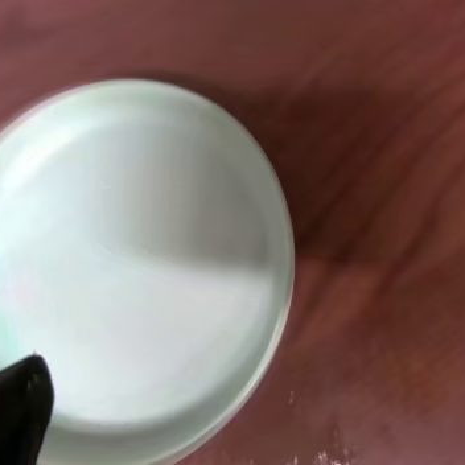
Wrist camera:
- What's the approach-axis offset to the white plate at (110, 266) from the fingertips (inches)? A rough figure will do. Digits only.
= 5
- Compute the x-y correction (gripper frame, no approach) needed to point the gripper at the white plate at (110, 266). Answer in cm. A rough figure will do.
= 8 left; 4 down
